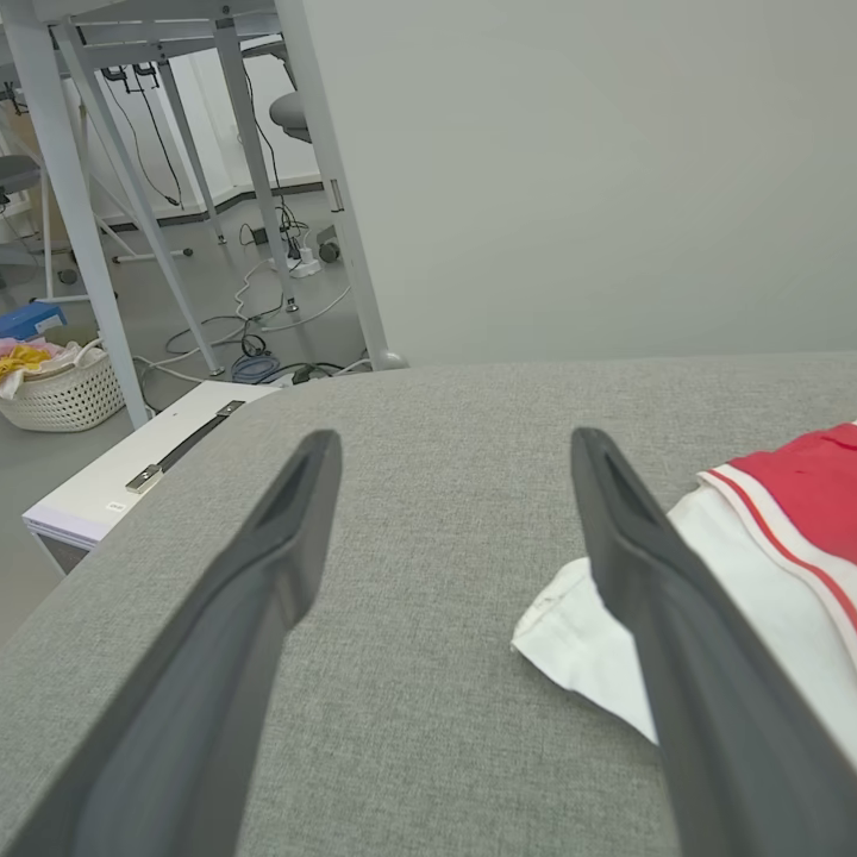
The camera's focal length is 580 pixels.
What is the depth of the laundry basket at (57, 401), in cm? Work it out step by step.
Actual span ~ 12.5 cm
Endpoints: (49, 376), (67, 432)
Apparent span = sqrt((67 - 49)**2 + (432 - 376)**2) = 59 px
Depth = focal length * actual span / apparent span = 580 * 12.5 / 59 = 122.9 cm
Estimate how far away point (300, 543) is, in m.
0.082
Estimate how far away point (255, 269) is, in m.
2.089
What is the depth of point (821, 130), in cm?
47.2
